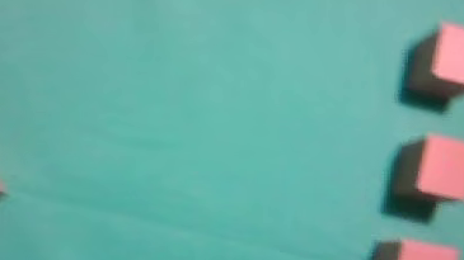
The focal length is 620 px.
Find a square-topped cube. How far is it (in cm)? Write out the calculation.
Pixel: (454, 61)
Edges: (443, 100), (462, 26)
Size in the image = √((462 − 443)² + (100 − 26)²) = 76 px
Physical size ≈ 4.1 cm
Depth = focal length × physical size / size in the image = 620 × 4.1 / 76 = 33.4 cm
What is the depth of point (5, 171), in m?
0.32
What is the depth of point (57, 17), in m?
0.32
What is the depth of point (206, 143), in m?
0.34
